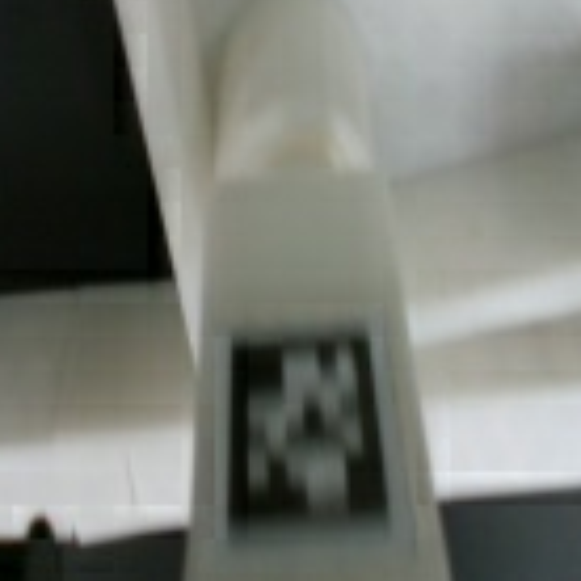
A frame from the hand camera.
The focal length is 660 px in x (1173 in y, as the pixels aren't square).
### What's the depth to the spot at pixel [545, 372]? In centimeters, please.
15.7 centimeters

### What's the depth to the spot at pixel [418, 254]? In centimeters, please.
16.5 centimeters

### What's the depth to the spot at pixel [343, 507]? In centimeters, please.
9.0 centimeters

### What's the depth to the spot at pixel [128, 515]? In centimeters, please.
16.3 centimeters

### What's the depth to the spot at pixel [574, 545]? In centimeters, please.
22.5 centimeters

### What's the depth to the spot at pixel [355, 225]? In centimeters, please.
11.4 centimeters

